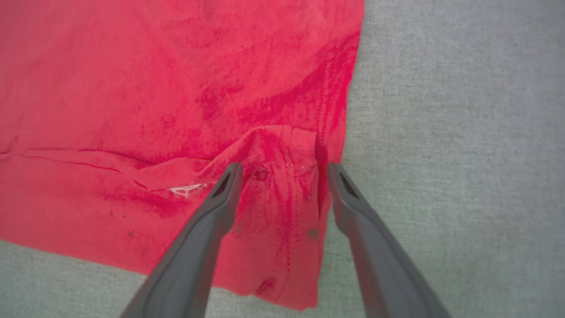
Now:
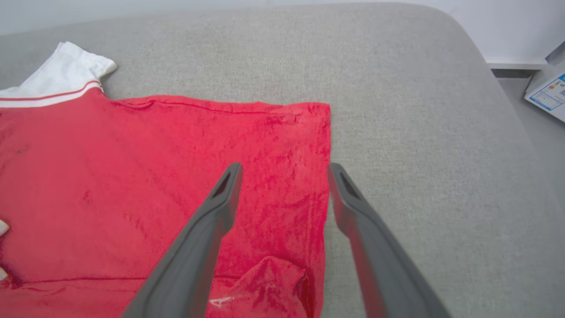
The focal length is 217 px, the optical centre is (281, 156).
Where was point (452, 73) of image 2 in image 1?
out of view
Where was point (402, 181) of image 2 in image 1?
[516, 234]
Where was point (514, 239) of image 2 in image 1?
out of view
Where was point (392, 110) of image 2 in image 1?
[517, 97]
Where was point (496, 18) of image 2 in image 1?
out of view
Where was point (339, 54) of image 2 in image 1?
out of view
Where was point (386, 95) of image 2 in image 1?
[509, 67]
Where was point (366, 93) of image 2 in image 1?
[475, 60]
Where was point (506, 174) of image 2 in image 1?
out of view
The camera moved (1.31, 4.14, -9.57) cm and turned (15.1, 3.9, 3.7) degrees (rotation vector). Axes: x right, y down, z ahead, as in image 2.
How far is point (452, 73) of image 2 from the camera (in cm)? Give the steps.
Match in image 1: out of view, so can't triangulate
Depth ~ 26.5 cm
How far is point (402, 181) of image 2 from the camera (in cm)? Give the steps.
Match in image 1: (516, 234)
Lens distortion: too large to triangulate
Depth ~ 20.5 cm
